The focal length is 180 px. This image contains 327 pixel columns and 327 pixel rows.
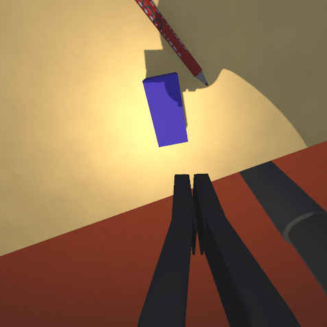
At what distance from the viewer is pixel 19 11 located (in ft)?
0.586

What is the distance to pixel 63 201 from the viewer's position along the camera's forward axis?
298 mm

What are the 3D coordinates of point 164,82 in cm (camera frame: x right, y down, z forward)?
(0.1, -8.0, 17.4)

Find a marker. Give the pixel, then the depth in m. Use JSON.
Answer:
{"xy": [172, 38], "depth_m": 0.176}

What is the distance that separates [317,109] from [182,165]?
0.193 metres

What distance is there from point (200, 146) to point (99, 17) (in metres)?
0.179

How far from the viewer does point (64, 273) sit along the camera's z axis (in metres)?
1.806

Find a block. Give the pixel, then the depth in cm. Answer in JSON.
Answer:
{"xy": [166, 108], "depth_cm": 18.7}

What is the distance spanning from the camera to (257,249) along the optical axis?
1.646 m

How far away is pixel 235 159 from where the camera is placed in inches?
10.10

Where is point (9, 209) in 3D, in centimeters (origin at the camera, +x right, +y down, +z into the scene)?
(-24.9, 7.6, 30.6)

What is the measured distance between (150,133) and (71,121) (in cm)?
9.9

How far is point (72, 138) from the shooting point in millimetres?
243

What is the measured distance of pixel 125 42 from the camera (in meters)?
0.188

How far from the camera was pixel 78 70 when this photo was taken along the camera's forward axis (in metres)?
0.202

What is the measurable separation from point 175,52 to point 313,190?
64.14 inches
